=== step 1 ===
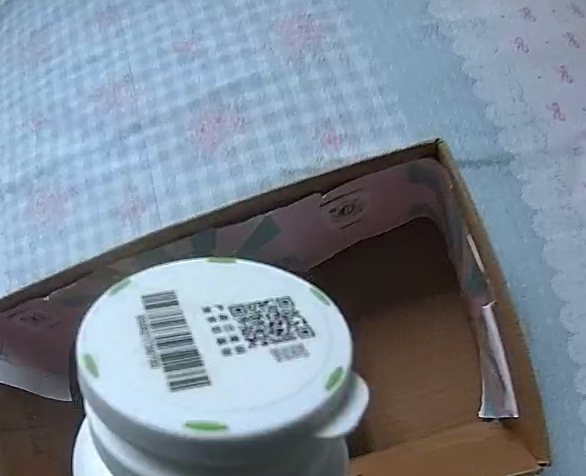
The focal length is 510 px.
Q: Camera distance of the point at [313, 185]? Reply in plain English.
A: It's roughly 25.5 centimetres from the lens.
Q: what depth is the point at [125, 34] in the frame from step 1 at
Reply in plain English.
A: 44.2 centimetres.
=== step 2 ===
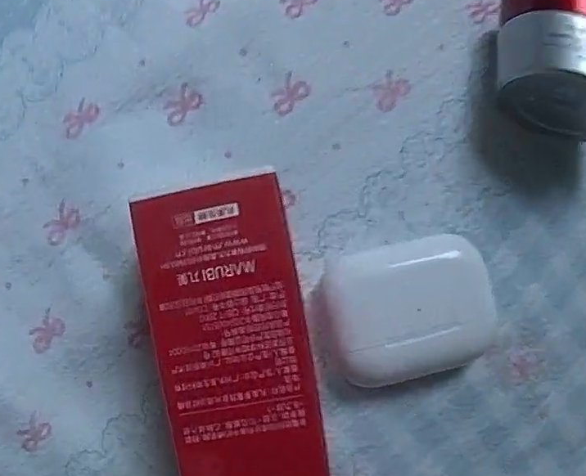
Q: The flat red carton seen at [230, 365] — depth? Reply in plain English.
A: Close to 12.0 centimetres.
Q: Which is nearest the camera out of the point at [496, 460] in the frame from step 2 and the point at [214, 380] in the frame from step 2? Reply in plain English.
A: The point at [214, 380] in the frame from step 2 is the nearer one.
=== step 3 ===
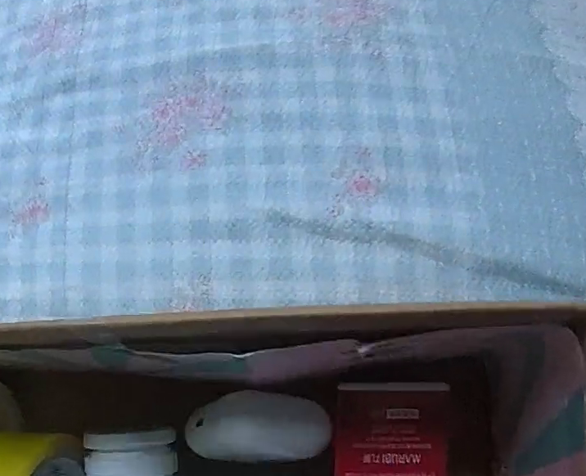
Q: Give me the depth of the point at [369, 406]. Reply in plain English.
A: Approximately 16.2 centimetres.
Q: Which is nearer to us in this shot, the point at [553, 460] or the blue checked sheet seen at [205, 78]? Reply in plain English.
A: The point at [553, 460] is nearer the lens.
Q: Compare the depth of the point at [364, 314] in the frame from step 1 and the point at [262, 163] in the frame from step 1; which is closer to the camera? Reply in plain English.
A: I'd say the point at [364, 314] in the frame from step 1.
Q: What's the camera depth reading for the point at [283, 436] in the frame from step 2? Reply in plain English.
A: Estimated at 11.8 centimetres.
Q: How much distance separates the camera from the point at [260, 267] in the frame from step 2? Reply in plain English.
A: 12.3 centimetres.
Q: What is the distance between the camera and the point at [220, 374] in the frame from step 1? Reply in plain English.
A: 6.7 centimetres or so.
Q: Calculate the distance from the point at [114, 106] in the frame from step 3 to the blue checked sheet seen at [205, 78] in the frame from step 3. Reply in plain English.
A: I get 4.9 centimetres.
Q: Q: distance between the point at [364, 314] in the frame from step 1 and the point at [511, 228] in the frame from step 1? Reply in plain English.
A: Straight line: 11.6 centimetres.
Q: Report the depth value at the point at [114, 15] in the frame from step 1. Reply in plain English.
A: Roughly 45.2 centimetres from the viewpoint.
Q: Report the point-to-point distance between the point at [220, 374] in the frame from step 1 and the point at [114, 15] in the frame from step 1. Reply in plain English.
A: Just about 48.6 centimetres.
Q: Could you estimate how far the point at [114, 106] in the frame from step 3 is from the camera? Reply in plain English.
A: Looks like 24.3 centimetres.
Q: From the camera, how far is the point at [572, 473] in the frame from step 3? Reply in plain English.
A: Around 11.6 centimetres.
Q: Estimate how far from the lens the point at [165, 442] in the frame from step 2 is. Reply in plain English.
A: 15.1 centimetres, roughly.
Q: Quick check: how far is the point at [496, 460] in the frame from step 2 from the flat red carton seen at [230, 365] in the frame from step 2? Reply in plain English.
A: ~10.8 centimetres
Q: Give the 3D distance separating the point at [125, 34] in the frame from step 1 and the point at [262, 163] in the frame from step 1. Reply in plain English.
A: I'd say 21.1 centimetres.
